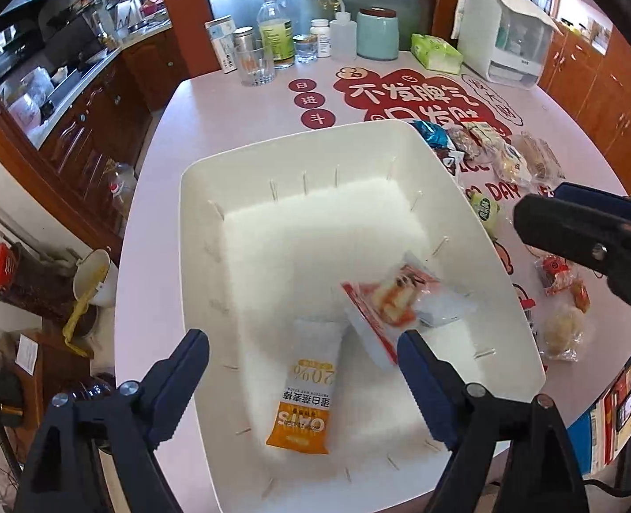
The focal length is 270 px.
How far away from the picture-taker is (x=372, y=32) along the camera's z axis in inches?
17.80

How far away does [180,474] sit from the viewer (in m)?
0.176

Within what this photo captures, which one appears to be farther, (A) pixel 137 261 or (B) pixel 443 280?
(A) pixel 137 261

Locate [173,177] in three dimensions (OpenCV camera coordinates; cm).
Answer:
(-20.9, -11.9, 35.1)

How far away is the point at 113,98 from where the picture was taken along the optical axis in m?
1.104

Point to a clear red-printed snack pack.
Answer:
[393,302]

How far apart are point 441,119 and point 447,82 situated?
0.196 meters

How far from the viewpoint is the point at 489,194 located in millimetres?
315

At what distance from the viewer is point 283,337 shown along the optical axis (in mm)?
241

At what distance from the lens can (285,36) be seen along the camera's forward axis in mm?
434

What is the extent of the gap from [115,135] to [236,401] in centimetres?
169.0

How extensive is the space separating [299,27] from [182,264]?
630 millimetres

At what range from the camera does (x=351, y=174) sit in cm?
30.5

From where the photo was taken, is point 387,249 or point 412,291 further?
point 387,249

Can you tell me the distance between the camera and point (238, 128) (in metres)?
0.393

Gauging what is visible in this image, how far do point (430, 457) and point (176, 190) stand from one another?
1.435ft

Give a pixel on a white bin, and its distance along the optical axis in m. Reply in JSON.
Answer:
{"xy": [196, 174], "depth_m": 0.242}

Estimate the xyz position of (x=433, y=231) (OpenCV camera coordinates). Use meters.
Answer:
(0.123, -0.026, 0.265)

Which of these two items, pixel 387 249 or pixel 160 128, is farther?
pixel 160 128
